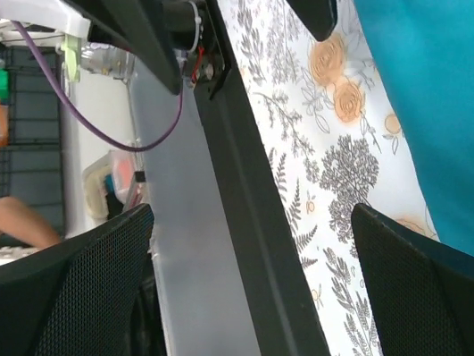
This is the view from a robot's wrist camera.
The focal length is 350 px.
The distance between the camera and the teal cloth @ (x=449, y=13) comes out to 16 cm.
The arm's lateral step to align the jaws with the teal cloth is 9 cm to the right.
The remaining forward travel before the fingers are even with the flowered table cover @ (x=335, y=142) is 10 cm.
